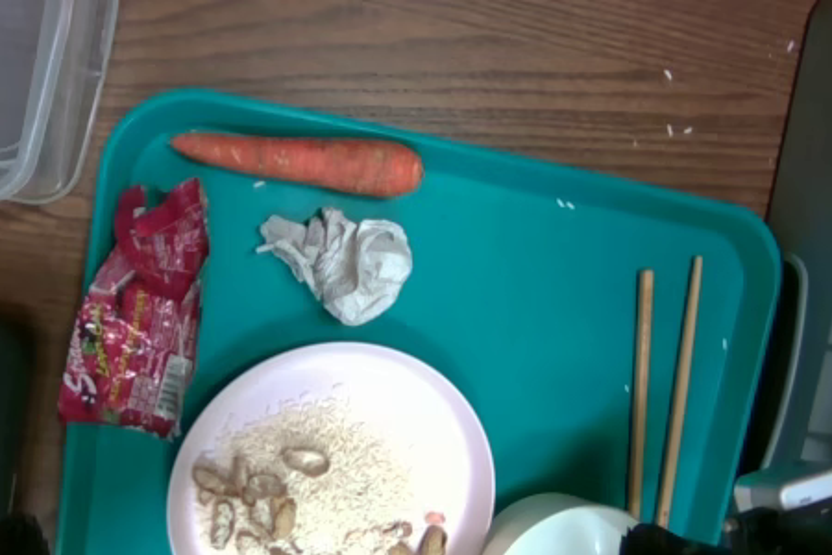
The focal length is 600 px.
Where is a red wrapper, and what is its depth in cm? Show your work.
Pixel: (134, 341)
Endpoints: (118, 425), (162, 204)
Size in the image = √((162 - 118)² + (425 - 204)²) = 225 px
Real size ≈ 11.3 cm
Distance from the camera = focal length · real size / size in the image = 600 · 11.3 / 225 = 30.1 cm
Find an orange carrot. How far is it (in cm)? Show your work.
Pixel: (367, 167)
Endpoints: (177, 150), (422, 172)
Size in the image = √((422 - 177)² + (172 - 150)²) = 246 px
Real size ≈ 12.5 cm
Distance from the camera = focal length · real size / size in the image = 600 · 12.5 / 246 = 30.5 cm
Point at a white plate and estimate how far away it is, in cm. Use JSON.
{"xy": [400, 396], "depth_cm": 34.5}
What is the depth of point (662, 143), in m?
0.367
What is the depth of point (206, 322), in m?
0.328
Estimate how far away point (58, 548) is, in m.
0.317
